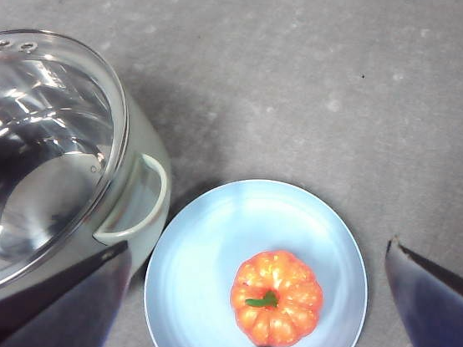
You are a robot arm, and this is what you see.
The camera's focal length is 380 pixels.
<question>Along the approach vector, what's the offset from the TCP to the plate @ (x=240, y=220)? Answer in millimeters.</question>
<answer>230</answer>
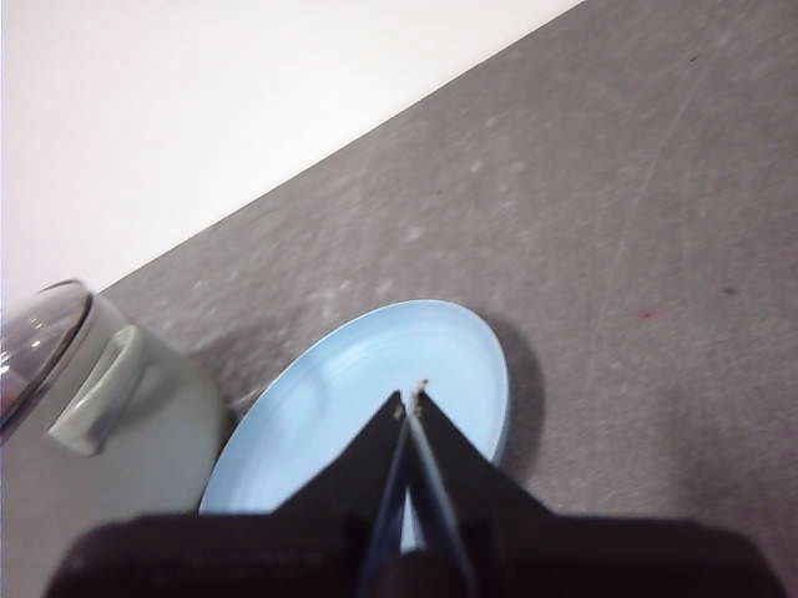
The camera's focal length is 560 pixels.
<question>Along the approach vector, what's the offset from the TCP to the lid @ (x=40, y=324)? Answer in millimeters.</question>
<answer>263</answer>
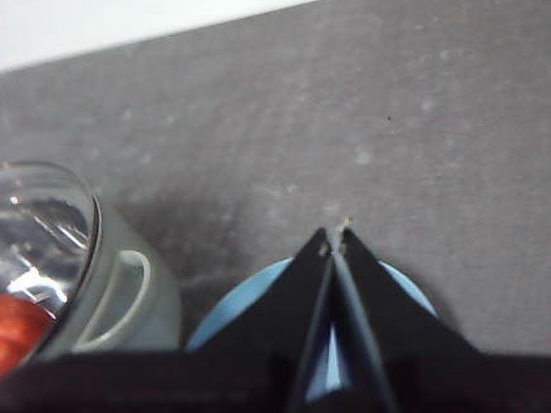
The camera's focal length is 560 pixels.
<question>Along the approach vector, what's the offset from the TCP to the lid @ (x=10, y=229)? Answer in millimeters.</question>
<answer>283</answer>
